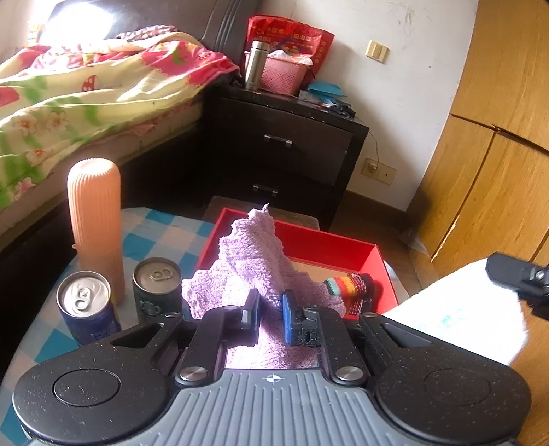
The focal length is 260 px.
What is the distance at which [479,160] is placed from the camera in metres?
0.720

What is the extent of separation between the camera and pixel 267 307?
124 millimetres

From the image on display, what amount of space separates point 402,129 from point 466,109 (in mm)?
341

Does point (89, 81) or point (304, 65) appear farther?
point (304, 65)

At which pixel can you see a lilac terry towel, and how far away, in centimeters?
(252, 250), 14.1 centimeters

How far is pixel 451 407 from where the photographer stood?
1.53 inches

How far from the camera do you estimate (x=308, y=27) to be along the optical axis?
88.6 centimetres

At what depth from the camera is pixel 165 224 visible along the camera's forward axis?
460 mm

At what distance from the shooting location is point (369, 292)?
366mm

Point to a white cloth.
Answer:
[460, 314]

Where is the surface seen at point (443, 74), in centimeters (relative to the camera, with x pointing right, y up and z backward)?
(79.1, 70.8, -91.1)

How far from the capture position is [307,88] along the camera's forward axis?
0.933 metres

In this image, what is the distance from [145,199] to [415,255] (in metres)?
1.075

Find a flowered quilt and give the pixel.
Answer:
(62, 102)

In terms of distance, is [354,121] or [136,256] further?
[354,121]

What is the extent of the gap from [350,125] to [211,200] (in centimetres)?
48.6

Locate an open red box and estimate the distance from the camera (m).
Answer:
(330,243), 0.451 m

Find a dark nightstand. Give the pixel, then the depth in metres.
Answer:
(284, 144), 0.825 metres

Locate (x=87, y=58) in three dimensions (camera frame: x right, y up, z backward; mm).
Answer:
(-726, 657, -690)

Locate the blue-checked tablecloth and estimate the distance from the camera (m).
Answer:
(157,229), 0.440 m

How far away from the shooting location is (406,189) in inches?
47.99

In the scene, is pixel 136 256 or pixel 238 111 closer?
pixel 136 256

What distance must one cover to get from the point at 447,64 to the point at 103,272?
4.723 ft
